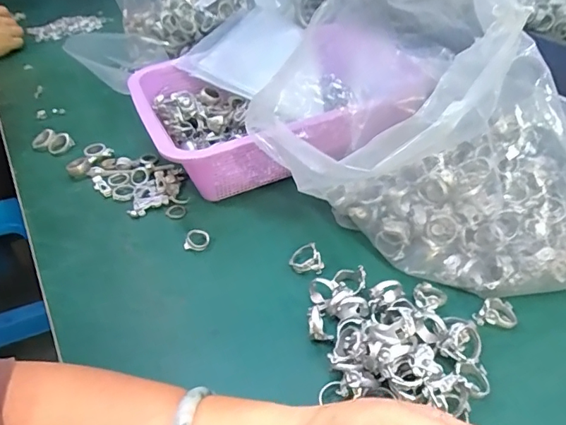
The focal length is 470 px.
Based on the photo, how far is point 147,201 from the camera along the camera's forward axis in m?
0.480

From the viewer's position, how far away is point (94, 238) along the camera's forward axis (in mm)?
448

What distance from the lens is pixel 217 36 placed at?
0.589m

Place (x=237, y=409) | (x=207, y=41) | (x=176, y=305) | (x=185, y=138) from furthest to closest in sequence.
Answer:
(x=207, y=41), (x=185, y=138), (x=176, y=305), (x=237, y=409)

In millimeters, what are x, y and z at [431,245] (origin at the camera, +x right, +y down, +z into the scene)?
(124, 27, 389)

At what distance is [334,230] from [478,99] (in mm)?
182

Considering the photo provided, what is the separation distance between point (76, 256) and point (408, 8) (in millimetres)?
373

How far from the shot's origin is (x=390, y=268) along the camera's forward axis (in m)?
0.396

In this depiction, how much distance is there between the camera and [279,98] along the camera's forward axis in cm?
41.6

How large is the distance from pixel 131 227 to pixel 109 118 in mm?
281

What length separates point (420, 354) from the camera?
11.83 inches

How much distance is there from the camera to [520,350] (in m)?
0.332

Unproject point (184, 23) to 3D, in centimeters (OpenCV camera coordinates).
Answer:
(-13.9, -26.7, 66.1)

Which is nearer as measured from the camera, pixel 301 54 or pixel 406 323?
pixel 406 323

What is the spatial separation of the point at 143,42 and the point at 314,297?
479mm

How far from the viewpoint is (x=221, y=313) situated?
0.378 metres

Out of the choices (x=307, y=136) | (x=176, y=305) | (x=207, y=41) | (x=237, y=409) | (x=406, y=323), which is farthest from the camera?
(x=207, y=41)

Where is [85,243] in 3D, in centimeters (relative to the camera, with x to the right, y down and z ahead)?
(-18.7, 3.0, 44.2)

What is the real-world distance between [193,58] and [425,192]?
0.318m

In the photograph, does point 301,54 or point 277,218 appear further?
point 277,218

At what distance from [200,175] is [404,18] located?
0.784 ft

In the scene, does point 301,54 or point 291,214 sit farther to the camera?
point 291,214

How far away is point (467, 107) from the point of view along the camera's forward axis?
287 millimetres
